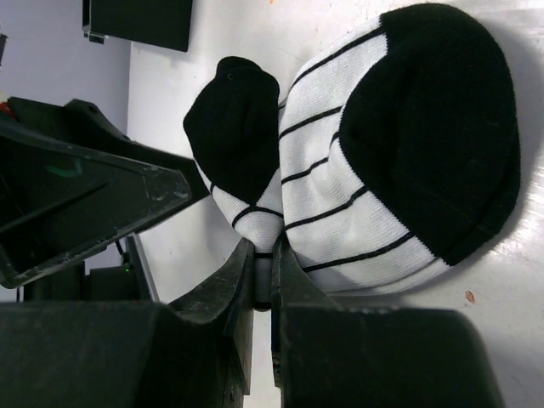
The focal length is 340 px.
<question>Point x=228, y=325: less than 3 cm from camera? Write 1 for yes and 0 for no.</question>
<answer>0</answer>
